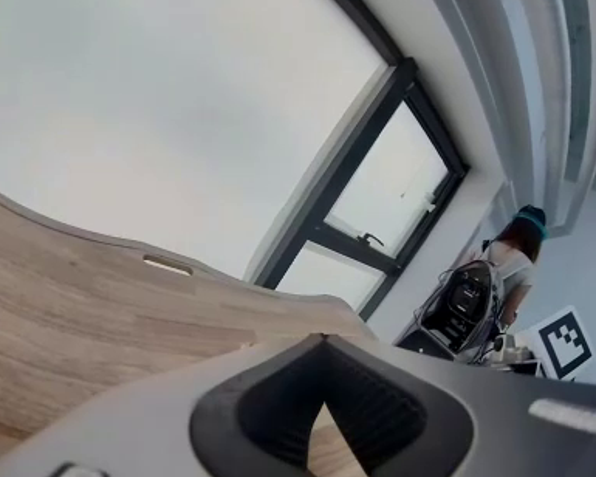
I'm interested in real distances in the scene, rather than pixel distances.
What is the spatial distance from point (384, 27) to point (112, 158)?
1.14 m

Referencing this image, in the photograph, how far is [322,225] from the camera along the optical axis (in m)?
1.08

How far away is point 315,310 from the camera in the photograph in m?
0.73

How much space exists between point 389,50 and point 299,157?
61.7cm

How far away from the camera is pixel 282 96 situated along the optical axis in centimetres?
78.5

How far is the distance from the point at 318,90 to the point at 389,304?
4.454ft

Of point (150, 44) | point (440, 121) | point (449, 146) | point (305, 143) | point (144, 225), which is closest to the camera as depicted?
point (150, 44)

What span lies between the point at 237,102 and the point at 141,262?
0.61 meters

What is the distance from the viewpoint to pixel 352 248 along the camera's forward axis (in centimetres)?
126.3

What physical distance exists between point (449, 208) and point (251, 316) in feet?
4.76

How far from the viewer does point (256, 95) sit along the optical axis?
2.449ft

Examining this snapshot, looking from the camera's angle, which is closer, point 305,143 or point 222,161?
point 222,161

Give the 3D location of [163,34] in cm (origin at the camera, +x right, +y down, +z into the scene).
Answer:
(-43.8, -62.3, 53.1)

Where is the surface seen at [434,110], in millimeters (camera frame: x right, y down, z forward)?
(698, -662, 987)

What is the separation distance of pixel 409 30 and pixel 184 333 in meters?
1.17

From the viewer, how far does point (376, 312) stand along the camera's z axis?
1.54 meters

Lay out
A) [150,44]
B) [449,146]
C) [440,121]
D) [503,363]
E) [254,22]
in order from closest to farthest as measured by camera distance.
[503,363], [150,44], [254,22], [440,121], [449,146]

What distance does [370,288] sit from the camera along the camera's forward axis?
1602 millimetres

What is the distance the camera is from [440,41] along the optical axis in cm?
59.0

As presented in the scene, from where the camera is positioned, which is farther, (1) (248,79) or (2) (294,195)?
(2) (294,195)

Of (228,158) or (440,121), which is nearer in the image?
(228,158)

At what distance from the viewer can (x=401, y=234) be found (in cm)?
145.8

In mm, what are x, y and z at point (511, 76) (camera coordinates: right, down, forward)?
(969, -740, 669)
